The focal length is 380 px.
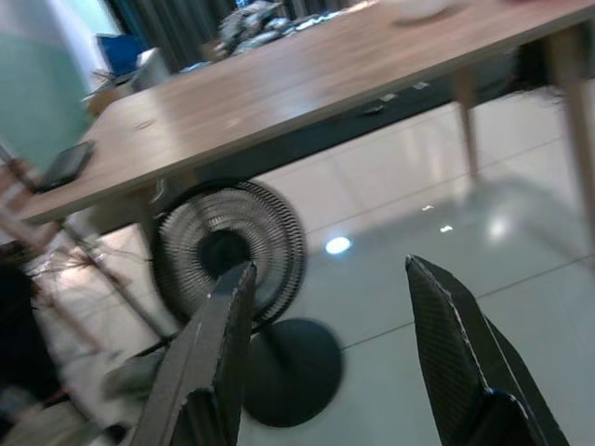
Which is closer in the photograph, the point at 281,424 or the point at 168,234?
the point at 168,234

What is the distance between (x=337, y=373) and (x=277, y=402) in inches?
6.13

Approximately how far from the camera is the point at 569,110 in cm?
70.7

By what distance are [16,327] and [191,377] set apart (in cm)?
97.9

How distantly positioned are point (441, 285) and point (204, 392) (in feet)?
0.186

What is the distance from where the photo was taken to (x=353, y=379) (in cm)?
88.2

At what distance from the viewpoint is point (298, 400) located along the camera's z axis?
0.869 m

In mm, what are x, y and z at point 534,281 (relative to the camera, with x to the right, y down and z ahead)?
(581, 152, 940)

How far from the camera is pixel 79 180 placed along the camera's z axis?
1.899 ft

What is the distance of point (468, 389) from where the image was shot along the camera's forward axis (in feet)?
0.230

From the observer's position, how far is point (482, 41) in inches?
20.55

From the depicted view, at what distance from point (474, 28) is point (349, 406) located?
2.533 ft

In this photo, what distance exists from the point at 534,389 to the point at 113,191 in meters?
0.561

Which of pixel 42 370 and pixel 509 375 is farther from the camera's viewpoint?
pixel 42 370

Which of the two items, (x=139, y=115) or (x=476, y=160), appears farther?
(x=476, y=160)

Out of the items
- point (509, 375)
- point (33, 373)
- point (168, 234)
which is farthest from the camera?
point (33, 373)

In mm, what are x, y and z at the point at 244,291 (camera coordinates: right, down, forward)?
(-15, 18, 96)

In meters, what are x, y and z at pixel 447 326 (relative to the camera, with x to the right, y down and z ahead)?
(0.031, 0.022, 0.079)

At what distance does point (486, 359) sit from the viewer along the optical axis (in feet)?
0.228

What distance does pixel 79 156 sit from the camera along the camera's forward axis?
643mm

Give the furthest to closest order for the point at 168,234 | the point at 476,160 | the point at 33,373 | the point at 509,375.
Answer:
1. the point at 476,160
2. the point at 33,373
3. the point at 168,234
4. the point at 509,375

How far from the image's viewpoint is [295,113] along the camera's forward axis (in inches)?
20.83

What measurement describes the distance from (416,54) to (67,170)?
0.575 m
